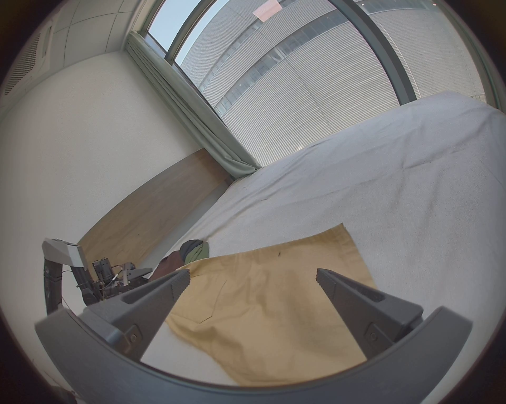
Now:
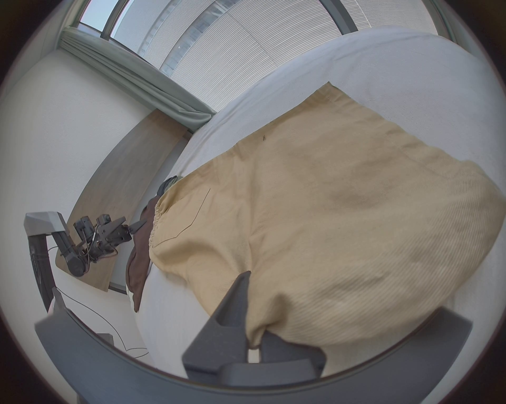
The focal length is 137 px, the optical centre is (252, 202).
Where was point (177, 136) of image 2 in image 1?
[218, 180]
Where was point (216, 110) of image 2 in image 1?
[262, 163]
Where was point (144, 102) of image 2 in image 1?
[194, 139]
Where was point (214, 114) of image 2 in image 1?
[258, 168]
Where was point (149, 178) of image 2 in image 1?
[180, 216]
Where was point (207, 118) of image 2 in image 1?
[250, 171]
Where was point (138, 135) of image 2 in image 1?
[181, 170]
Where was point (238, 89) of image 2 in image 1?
[286, 148]
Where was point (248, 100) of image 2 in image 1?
[294, 180]
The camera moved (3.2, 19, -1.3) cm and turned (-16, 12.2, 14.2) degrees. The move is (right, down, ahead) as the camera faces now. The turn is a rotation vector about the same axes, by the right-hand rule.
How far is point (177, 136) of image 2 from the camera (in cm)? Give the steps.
Same point in image 1: (218, 180)
Lens distortion: too large to triangulate
Depth: about 110.4 cm
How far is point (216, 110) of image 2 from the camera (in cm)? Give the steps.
Same point in image 1: (262, 163)
Lens distortion: too large to triangulate
Depth: about 111.2 cm
